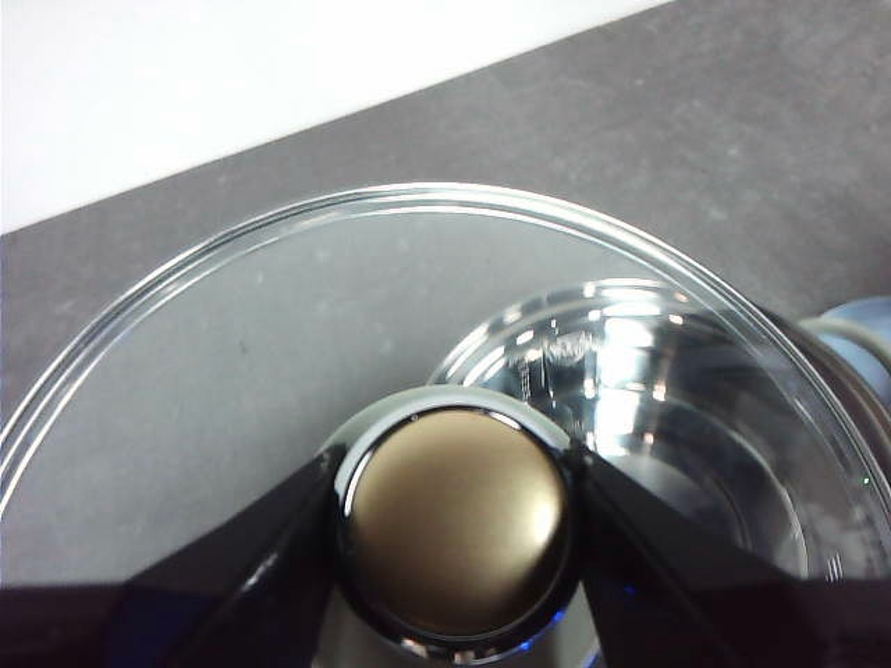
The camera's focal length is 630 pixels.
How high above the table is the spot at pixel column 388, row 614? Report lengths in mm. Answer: 324mm
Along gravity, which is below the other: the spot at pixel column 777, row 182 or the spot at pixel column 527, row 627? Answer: The spot at pixel column 777, row 182
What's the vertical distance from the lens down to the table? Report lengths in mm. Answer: 428mm
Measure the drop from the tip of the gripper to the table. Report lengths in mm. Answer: 306mm
